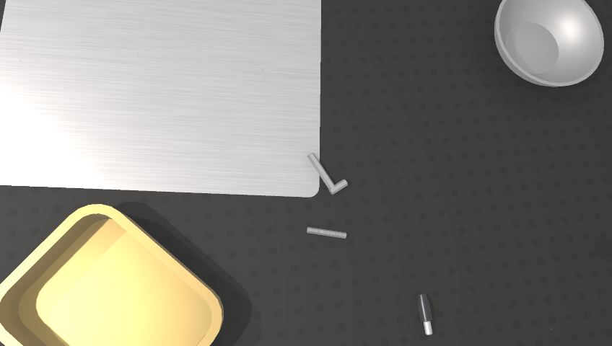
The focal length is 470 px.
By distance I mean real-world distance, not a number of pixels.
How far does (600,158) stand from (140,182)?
0.415 meters

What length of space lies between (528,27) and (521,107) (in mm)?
83

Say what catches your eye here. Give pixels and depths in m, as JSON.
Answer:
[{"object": "tray", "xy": [105, 290], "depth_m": 0.360}, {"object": "hex key", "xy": [325, 176], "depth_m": 0.399}, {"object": "bowl", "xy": [549, 40], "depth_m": 0.461}, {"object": "plug", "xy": [425, 313], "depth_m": 0.381}]

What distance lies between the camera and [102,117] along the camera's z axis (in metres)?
0.392

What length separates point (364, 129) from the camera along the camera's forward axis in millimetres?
420

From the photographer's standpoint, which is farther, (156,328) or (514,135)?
(514,135)

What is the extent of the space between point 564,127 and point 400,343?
25.4cm

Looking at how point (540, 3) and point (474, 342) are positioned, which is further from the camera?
point (540, 3)

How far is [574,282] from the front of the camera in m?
0.412

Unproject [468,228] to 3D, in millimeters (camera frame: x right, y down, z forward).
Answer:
(141, 48, 411)

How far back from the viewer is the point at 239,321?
1.214ft

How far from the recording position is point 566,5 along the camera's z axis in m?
0.450

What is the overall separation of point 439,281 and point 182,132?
250 mm

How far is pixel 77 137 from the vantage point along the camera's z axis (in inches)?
15.19

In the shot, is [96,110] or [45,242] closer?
[45,242]

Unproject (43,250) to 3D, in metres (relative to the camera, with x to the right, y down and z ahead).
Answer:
(-0.185, 0.055, 0.333)

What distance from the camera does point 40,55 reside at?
397 mm

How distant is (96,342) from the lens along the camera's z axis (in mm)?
351
